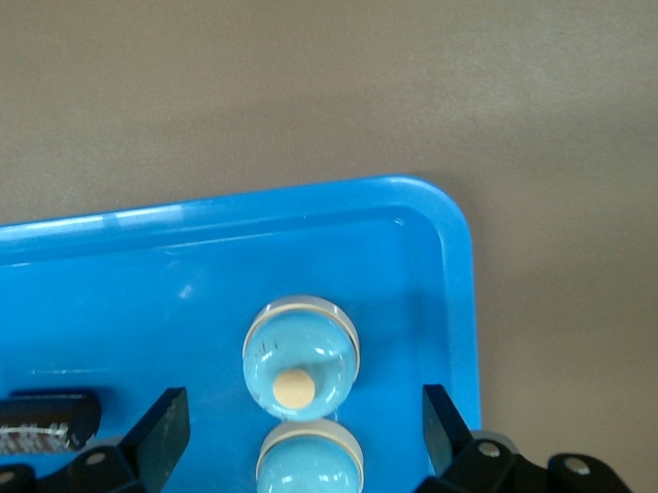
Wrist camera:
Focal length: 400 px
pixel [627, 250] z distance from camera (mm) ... 212
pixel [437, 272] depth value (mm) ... 193
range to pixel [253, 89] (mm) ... 202
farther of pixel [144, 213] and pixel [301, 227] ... pixel [301, 227]
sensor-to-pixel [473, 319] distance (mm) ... 192
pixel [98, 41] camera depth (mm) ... 200
